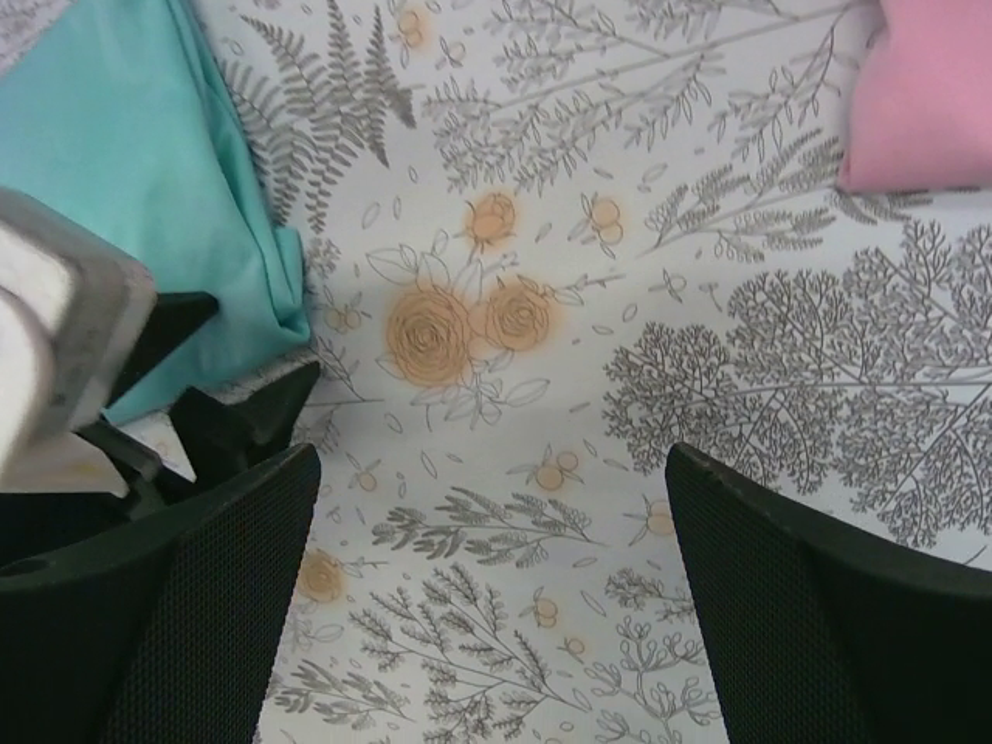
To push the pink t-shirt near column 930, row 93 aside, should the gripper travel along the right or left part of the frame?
right
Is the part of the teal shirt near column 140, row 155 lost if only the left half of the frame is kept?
no
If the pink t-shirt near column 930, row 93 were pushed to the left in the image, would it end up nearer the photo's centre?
yes
